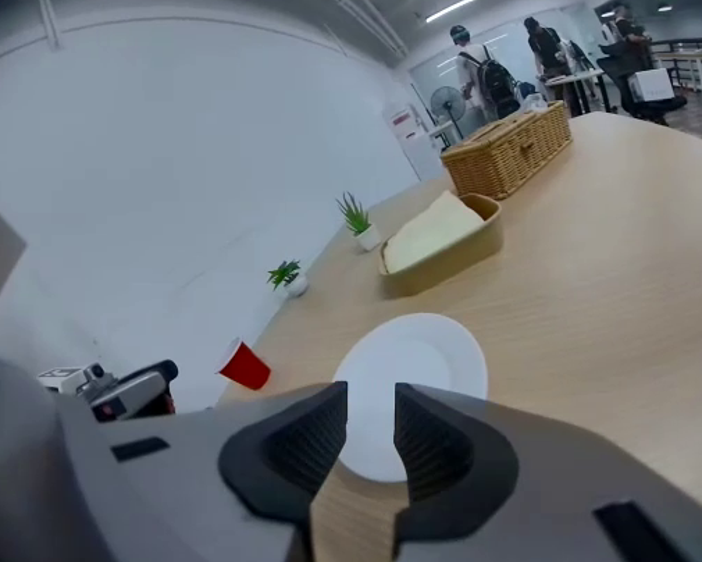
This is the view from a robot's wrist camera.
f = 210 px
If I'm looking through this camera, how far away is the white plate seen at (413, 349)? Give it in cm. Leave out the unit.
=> 19.7
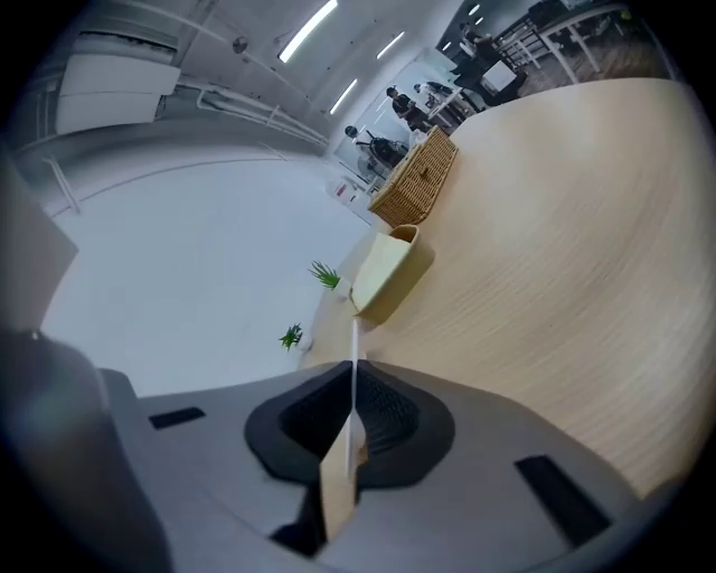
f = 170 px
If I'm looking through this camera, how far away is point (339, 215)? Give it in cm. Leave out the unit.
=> 195.7
